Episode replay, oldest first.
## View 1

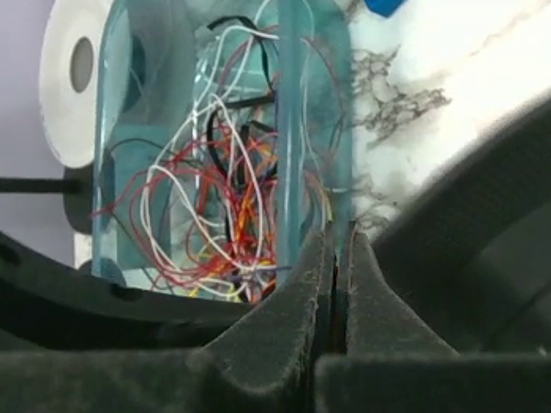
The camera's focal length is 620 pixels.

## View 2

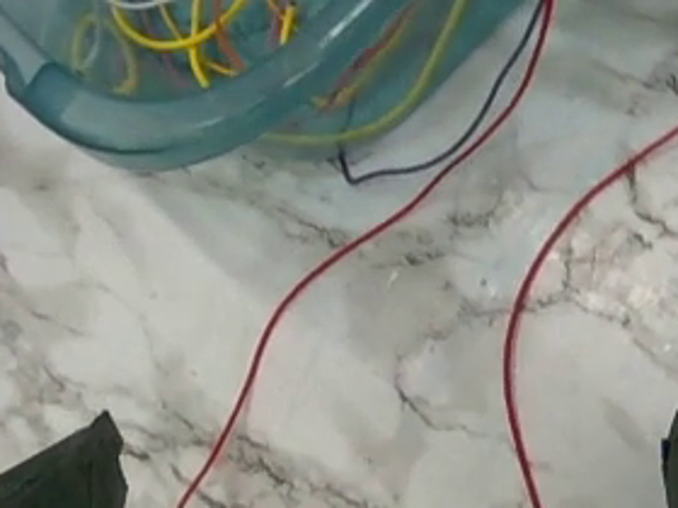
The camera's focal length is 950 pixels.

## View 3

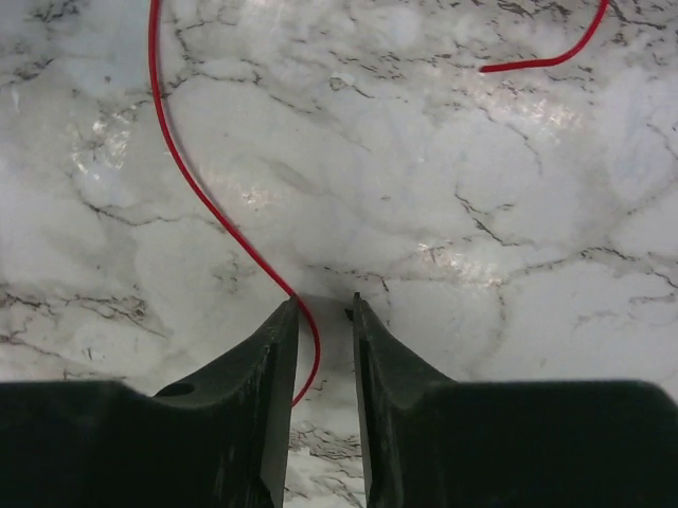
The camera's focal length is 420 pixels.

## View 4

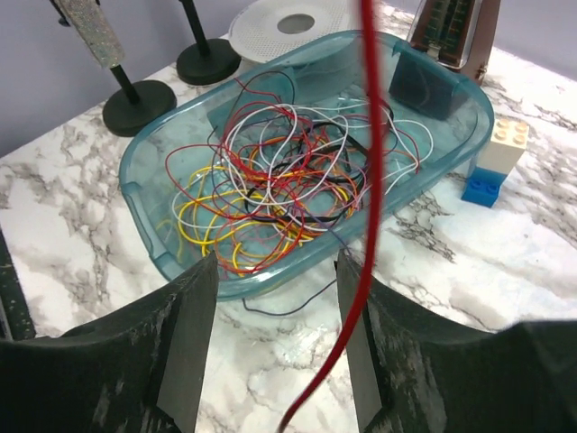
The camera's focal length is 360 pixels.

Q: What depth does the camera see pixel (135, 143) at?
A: The camera is 38.4 centimeters from pixel (135, 143).
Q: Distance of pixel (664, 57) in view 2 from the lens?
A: Roughly 28.5 centimeters.
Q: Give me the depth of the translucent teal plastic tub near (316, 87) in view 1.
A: About 43.8 centimeters.
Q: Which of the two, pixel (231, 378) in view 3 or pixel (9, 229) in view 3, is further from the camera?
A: Probably pixel (9, 229) in view 3.
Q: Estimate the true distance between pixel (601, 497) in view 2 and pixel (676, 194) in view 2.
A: ~9.0 centimeters
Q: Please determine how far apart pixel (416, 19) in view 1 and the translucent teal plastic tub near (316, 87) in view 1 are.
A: Estimated: 8.6 centimeters.
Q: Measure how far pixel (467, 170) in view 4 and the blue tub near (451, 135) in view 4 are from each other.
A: My estimate is 5.8 centimeters.
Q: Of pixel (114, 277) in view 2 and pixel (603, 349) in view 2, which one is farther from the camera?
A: That's pixel (114, 277) in view 2.
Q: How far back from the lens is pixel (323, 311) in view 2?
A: Roughly 31.6 centimeters.
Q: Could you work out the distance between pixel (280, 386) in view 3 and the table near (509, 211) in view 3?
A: The distance is about 9.1 centimeters.
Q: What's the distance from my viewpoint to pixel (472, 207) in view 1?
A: Maybe 16.5 centimeters.
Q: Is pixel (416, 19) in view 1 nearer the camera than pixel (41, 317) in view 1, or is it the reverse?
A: I'd say pixel (41, 317) in view 1.
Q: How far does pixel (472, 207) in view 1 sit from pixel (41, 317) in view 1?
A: Close to 11.4 centimeters.
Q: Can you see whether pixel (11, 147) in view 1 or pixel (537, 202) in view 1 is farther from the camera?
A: I'd go with pixel (11, 147) in view 1.
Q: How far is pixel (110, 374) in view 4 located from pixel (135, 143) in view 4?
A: ~36.6 centimeters
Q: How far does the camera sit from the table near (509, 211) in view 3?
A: Looks like 13.7 centimeters.
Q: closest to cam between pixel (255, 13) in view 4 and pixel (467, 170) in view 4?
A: The closer one is pixel (467, 170) in view 4.
